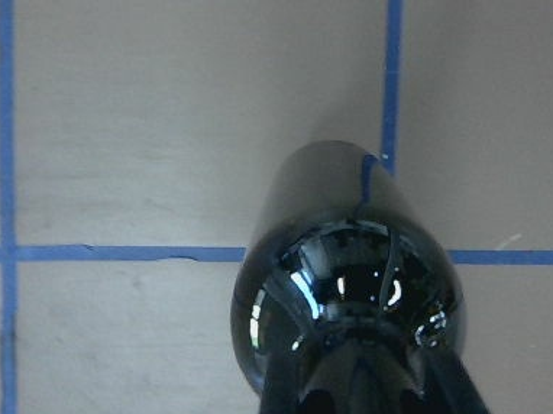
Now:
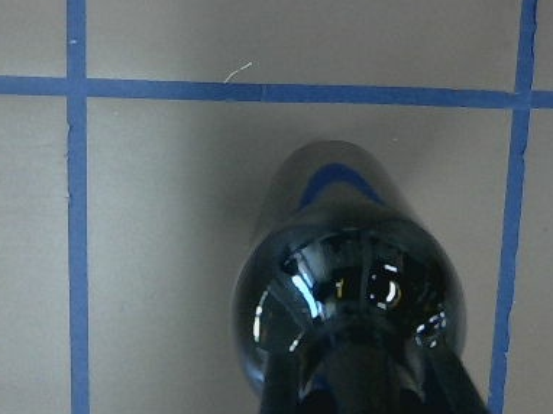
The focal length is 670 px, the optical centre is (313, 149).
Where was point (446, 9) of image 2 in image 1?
out of view
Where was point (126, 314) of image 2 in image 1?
out of view
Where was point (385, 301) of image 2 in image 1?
moved
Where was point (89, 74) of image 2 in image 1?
hidden
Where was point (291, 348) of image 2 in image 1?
moved
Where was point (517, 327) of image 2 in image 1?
out of view
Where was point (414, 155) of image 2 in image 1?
out of view
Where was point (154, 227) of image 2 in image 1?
hidden
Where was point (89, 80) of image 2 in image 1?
hidden
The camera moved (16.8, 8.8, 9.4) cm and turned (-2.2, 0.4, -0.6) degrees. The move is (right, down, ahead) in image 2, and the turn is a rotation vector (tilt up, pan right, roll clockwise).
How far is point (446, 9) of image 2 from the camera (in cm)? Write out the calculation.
Match in image 1: out of view, so can't triangulate
Depth ≈ 36.2 cm
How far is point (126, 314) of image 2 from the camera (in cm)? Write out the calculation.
Match in image 1: out of view, so can't triangulate
Depth ≈ 37.6 cm
